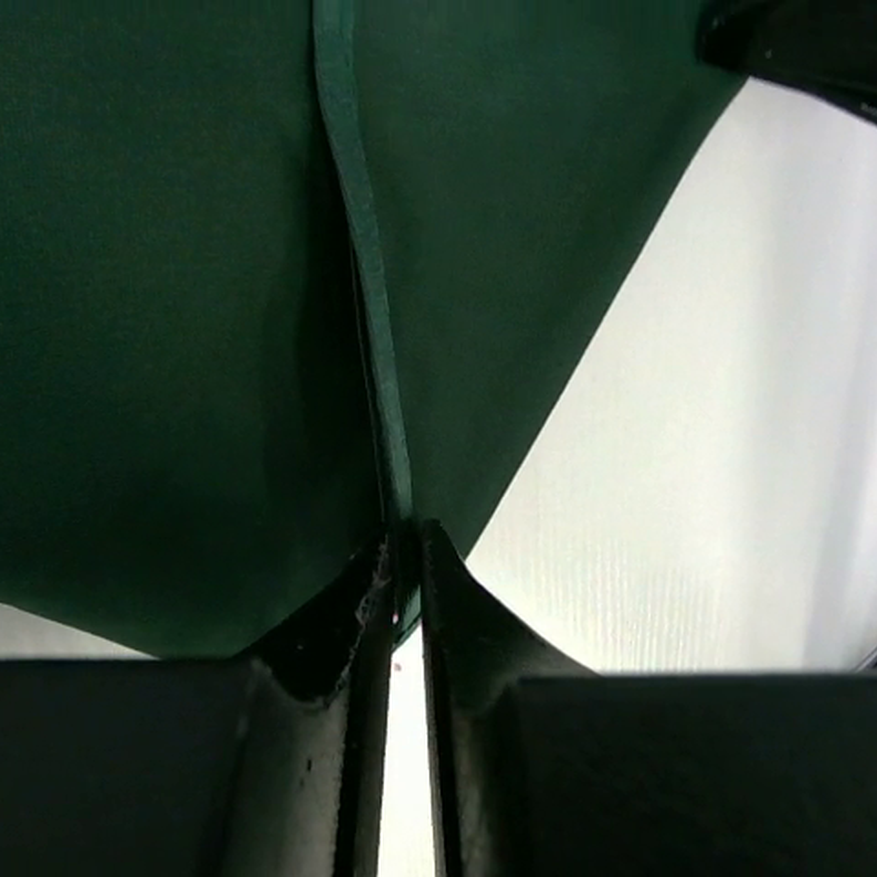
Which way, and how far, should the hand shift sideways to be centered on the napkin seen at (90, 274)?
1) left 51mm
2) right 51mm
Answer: 1)
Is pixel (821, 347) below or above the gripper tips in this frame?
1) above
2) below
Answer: 1)
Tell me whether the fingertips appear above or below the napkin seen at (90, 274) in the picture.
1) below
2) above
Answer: 1)
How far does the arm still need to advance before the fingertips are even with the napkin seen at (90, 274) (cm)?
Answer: 1.5cm
